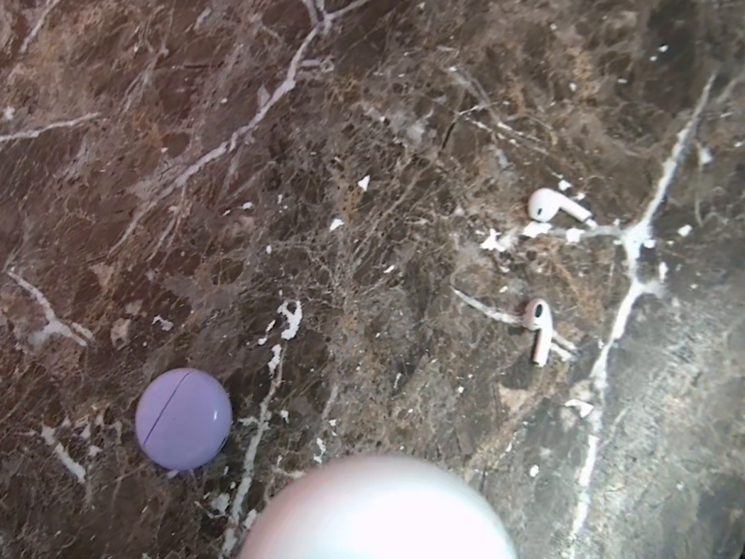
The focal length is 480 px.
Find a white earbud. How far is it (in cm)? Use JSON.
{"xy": [540, 316], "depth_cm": 24.7}
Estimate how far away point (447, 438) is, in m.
0.252
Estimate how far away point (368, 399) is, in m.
0.259
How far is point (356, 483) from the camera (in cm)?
7.9
